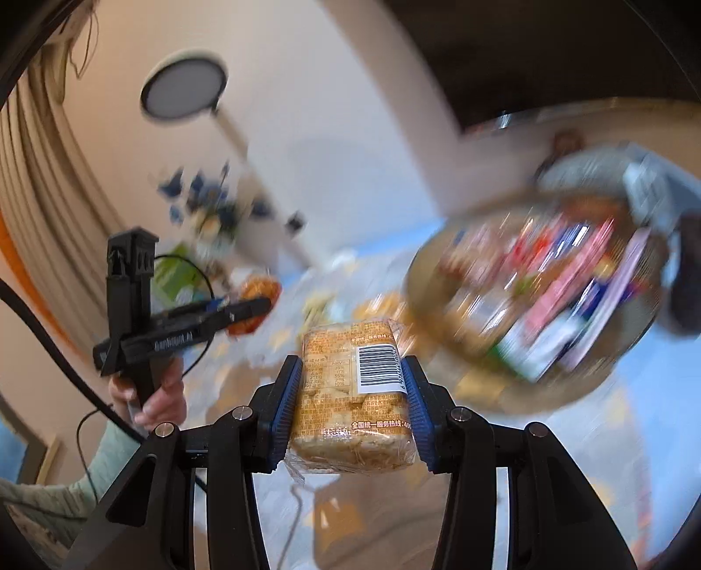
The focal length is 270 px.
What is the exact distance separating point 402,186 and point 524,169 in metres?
0.245

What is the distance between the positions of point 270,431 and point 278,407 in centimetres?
1.2

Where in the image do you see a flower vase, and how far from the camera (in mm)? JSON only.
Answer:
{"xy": [210, 215], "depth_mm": 546}

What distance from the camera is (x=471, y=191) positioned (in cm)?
45.0

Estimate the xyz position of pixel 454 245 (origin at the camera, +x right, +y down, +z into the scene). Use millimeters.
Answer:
(117, -52, 276)

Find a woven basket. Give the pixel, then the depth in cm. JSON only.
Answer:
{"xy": [421, 285], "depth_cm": 27.3}

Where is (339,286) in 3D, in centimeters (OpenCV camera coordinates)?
(-1.4, -1.2, 46.8)

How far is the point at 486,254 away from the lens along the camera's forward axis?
0.222m

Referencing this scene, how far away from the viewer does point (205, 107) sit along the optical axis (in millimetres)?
347

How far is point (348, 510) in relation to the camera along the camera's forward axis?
7.07 inches

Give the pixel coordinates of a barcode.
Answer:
(380, 369)

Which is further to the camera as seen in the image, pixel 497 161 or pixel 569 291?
pixel 497 161

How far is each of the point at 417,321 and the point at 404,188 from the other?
1.064ft

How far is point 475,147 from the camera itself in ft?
1.283

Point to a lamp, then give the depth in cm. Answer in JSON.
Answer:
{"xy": [184, 88], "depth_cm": 28.2}

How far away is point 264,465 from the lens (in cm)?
6.3

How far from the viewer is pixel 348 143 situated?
0.449 metres

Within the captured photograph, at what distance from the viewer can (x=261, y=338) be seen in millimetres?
494

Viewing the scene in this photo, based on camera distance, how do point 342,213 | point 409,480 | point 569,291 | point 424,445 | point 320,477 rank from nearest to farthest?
point 424,445 → point 569,291 → point 409,480 → point 320,477 → point 342,213

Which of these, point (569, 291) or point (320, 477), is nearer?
point (569, 291)

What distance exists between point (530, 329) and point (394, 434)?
14.7cm
